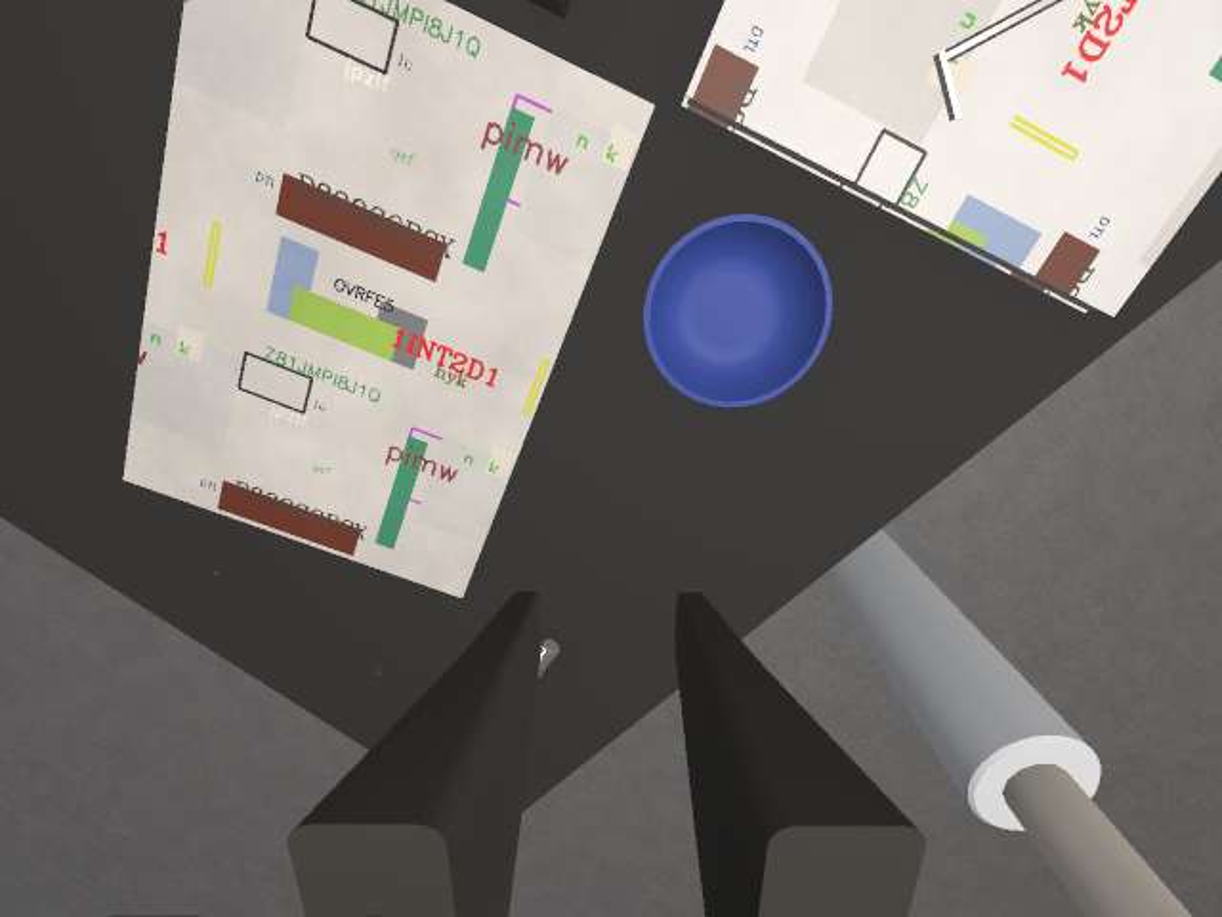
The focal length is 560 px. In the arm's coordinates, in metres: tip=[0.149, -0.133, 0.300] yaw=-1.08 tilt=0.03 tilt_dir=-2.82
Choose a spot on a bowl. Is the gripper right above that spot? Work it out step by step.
Bowl: pixel (737, 310)
Where the gripper would land: (611, 375)
Gap right in the picture: about 0.065 m
Gap up in the picture: about 0.035 m
Picture right, in the arm's axes = (cos(yaw), sin(yaw)) = (cos(-1.08), sin(-1.08)) = (0.471, -0.882)
Picture up, in the arm's axes = (-sin(yaw), cos(yaw)) = (0.882, 0.471)
Move = gap right * picture right + gap up * picture up = 0.065 * (0.471, -0.882) + 0.035 * (0.882, 0.471) = (0.061, -0.041) m
Goal = tip + move = (0.149, -0.133) + (0.061, -0.041) = (0.210, -0.174) m
Distance to move = sqrt(0.061^2 + (-0.041)^2) = 0.073 m
Lined up (within 0.02 m)? 0.073 >= 0.02, so no
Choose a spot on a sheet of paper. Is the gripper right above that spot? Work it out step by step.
Sheet of paper: pixel (365, 270)
Where the gripper would land: (611, 375)
Gap right in the picture: about -0.127 m
Gap up in the picture: about 0.054 m
Picture right, in the arm's axes = (cos(yaw), sin(yaw)) = (cos(-1.08), sin(-1.08)) = (0.471, -0.882)
Picture up, in the arm's axes = (-sin(yaw), cos(yaw)) = (0.882, 0.471)
Move = gap right * picture right + gap up * picture up = -0.127 * (0.471, -0.882) + 0.054 * (0.882, 0.471) = (-0.012, 0.137) m
Goal = tip + move = (0.149, -0.133) + (-0.012, 0.137) = (0.137, 0.004) m
Distance to move = sqrt((-0.012)^2 + 0.137^2) = 0.138 m
Lined up (within 0.02 m)? 0.138 >= 0.02, so no
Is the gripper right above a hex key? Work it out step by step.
Hex key: pixel (974, 42)
Where the gripper would land: (611, 375)
Gap right in the picture: about 0.152 m
Gap up in the picture: about 0.147 m
Picture right, in the arm's axes = (cos(yaw), sin(yaw)) = (cos(-1.08), sin(-1.08)) = (0.471, -0.882)
Picture up, in the arm's axes = (-sin(yaw), cos(yaw)) = (0.882, 0.471)
Move = gap right * picture right + gap up * picture up = 0.152 * (0.471, -0.882) + 0.147 * (0.882, 0.471) = (0.201, -0.065) m
Goal = tip + move = (0.149, -0.133) + (0.201, -0.065) = (0.350, -0.198) m
Distance to move = sqrt(0.201^2 + (-0.065)^2) = 0.211 m
Lined up (within 0.02 m)? 0.211 >= 0.02, so no
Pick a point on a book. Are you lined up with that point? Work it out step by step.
Book: pixel (1030, 140)
Where the gripper would land: (611, 375)
Gap right in the picture: about 0.187 m
Gap up in the picture: about 0.111 m
Picture right, in the arm's axes = (cos(yaw), sin(yaw)) = (cos(-1.08), sin(-1.08)) = (0.471, -0.882)
Picture up, in the arm's axes = (-sin(yaw), cos(yaw)) = (0.882, 0.471)
Move = gap right * picture right + gap up * picture up = 0.187 * (0.471, -0.882) + 0.111 * (0.882, 0.471) = (0.186, -0.113) m
Goal = tip + move = (0.149, -0.133) + (0.186, -0.113) = (0.335, -0.246) m
Distance to move = sqrt(0.186^2 + (-0.113)^2) = 0.218 m
Lined up (within 0.02 m)? 0.218 >= 0.02, so no
